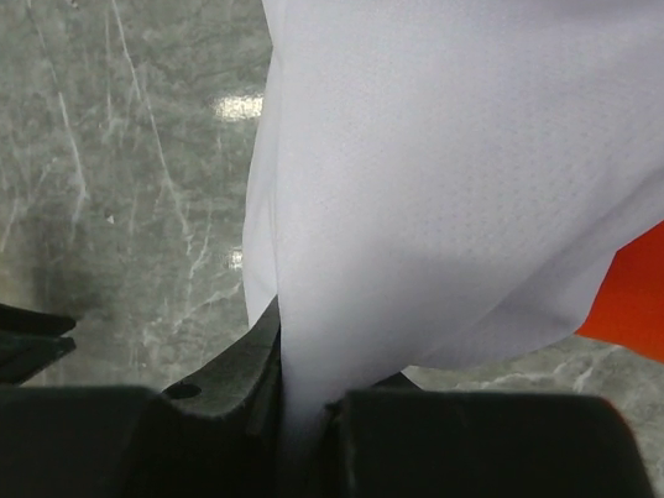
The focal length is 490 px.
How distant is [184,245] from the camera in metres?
0.445

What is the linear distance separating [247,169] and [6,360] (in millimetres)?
299

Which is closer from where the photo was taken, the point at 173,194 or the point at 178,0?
the point at 178,0

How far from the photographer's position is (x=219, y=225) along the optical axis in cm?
42.2

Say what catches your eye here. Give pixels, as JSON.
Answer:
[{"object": "white t-shirt", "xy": [456, 167]}]

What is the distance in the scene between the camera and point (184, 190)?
1.400ft

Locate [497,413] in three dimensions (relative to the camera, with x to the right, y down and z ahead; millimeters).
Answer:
(11, 11, 33)

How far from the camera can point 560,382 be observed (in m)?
0.340

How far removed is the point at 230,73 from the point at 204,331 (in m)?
0.238

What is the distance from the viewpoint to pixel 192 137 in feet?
1.334

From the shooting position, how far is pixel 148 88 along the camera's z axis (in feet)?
1.346

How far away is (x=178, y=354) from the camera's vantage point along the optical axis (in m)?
0.490

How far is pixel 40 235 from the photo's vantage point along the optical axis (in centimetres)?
52.7

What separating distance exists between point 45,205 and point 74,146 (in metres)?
0.088

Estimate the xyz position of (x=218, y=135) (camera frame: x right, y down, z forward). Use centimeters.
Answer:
(-9.3, -9.3, 39.6)

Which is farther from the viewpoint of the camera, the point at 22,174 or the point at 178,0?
the point at 22,174

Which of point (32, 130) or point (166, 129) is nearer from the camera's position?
point (166, 129)

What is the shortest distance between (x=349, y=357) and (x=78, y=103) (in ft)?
1.505
